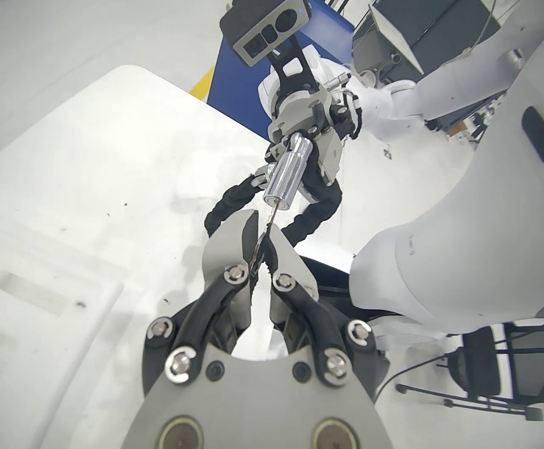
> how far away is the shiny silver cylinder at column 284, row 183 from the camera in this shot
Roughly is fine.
The camera is 12 cm from the shiny silver cylinder at column 284, row 183.
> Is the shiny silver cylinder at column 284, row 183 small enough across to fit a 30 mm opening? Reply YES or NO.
YES
